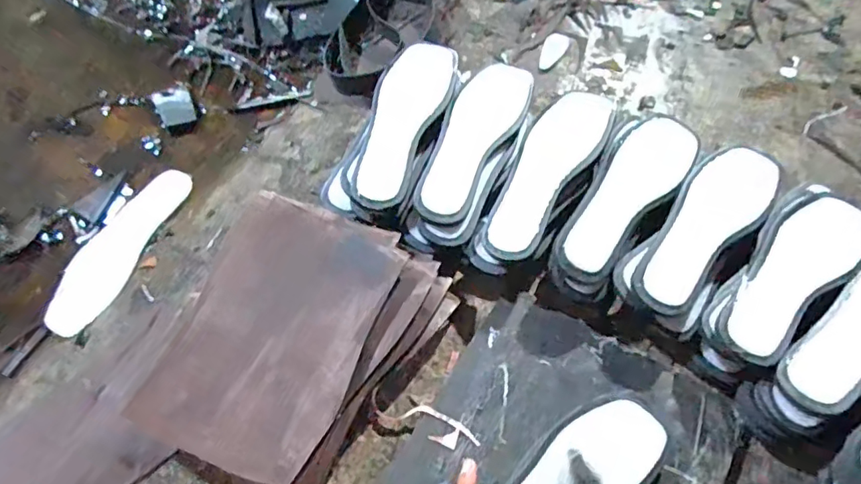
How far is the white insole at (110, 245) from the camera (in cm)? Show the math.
Opposite edges: (171, 169), (54, 334)
True span: about 25.6 cm
Span in the image = sqrt((171 - 54)^2 + (334 - 169)^2) = 202 px
Focal length: about 520 px
Depth = focal length * true span / span in the image = 520 * 25.6 / 202 = 65.9 cm
